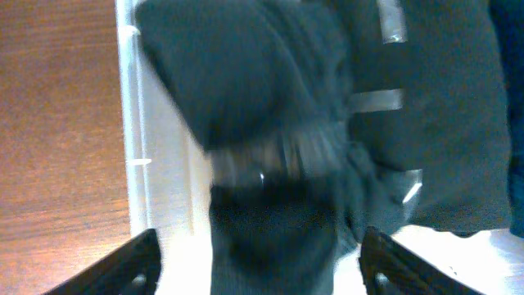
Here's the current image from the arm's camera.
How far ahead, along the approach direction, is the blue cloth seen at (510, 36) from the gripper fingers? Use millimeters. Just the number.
124
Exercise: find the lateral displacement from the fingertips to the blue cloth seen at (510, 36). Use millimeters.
right: 169
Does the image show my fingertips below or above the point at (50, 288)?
above
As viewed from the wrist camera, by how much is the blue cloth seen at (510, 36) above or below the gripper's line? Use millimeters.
up: 61
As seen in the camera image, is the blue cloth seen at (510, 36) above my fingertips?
yes
